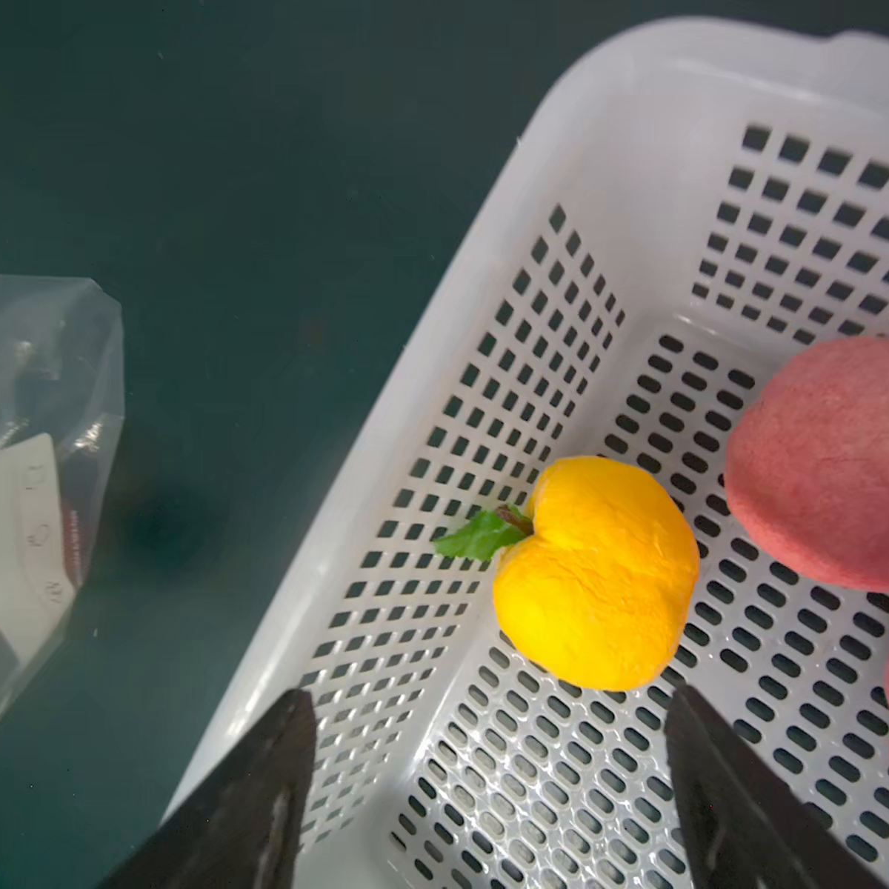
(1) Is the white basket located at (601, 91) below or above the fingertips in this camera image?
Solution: Above
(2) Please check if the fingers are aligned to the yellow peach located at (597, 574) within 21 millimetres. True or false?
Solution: False
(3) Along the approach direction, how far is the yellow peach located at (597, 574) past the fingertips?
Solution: 59 millimetres
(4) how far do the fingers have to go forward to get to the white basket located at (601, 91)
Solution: 99 millimetres
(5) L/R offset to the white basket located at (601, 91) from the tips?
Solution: Right 33 millimetres
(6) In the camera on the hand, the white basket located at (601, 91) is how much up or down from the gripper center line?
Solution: Up 106 millimetres
